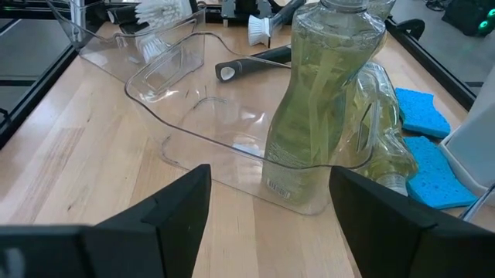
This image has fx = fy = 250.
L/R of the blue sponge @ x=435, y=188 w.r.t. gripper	right
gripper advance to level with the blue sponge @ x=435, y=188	16 centimeters
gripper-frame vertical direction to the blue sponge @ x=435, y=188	down
